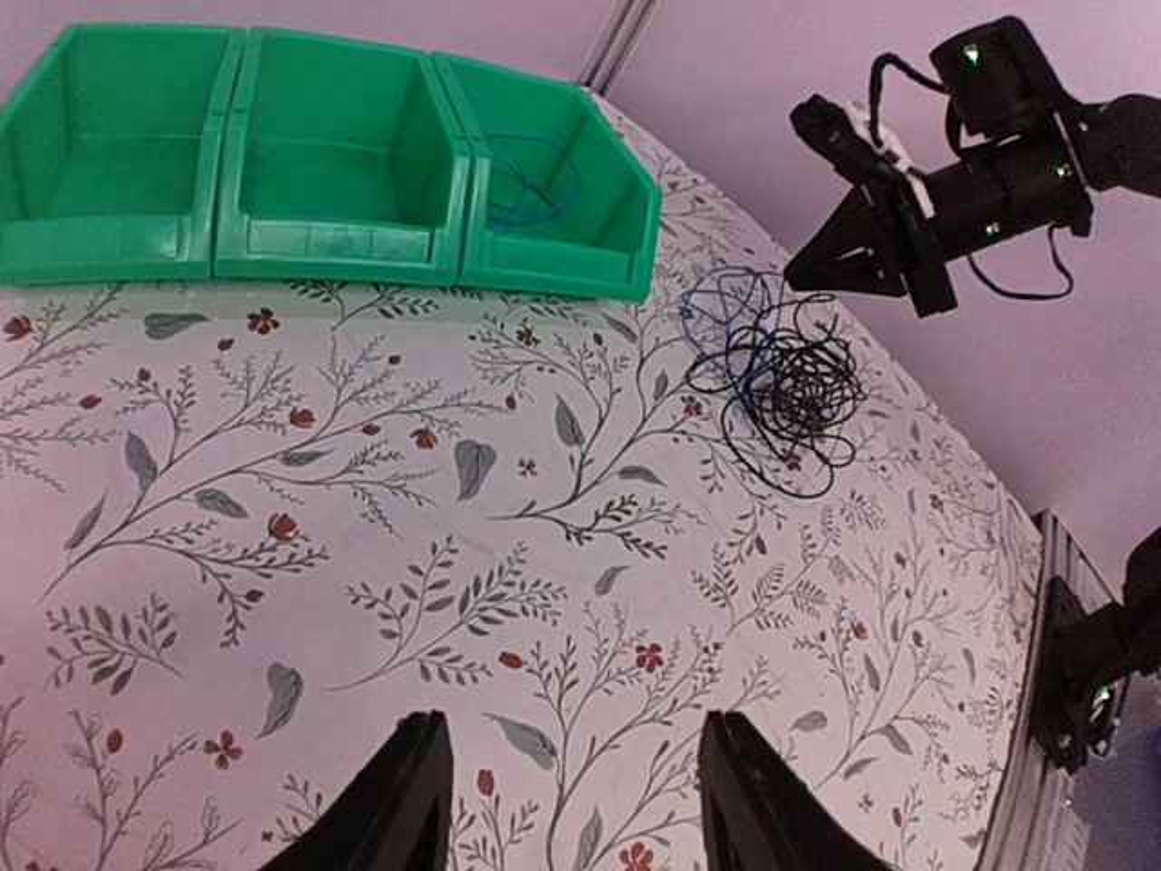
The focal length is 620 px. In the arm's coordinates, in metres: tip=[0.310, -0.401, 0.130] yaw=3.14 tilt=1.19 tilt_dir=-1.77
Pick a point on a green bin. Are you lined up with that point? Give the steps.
Green bin: pixel (111, 127)
Spot straight below the gripper: (419, 797)
Offset right in the picture ≈ -0.271 m
Offset up in the picture ≈ 0.310 m
Picture right, in the arm's axes = (cos(yaw), sin(yaw)) = (cos(3.14), sin(3.14)) = (-1.000, 0.002)
Picture up, in the arm's axes = (-sin(yaw), cos(yaw)) = (-0.002, -1.000)
Move = offset right · picture right + offset up · picture up = -0.271 · (-1.000, 0.002) + 0.310 · (-0.002, -1.000) = (0.270, -0.311) m
Goal = tip + move = (0.310, -0.401) + (0.270, -0.311) = (0.580, -0.712) m
Distance to move = √(0.270² + (-0.311)²) = 0.412 m
Lined up (within 0.02 m)? 0.412 ≥ 0.02, so no
